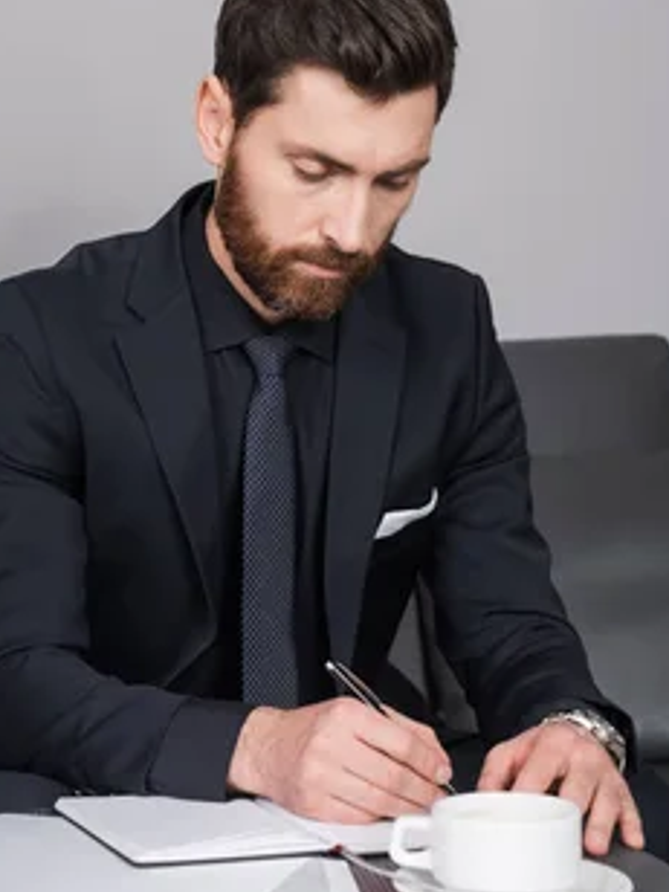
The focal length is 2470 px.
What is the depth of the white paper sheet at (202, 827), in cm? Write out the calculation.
Opposite edges: (58, 815), (392, 825)
Real span ~ 20.9 cm
Span in pixels = sqrt((392 - 58)**2 + (825 - 815)**2) = 334 px
Depth = focal length * real span / span in pixels = 2470 * 20.9 / 334 = 154.6 cm
